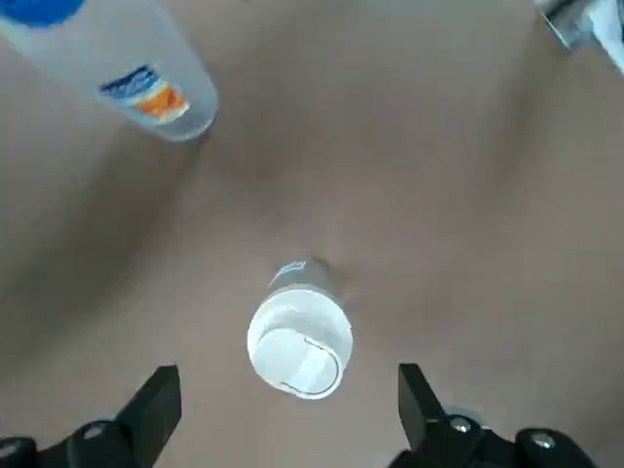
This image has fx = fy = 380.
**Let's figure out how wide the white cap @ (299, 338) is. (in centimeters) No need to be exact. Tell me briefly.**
Close to 5 centimeters.

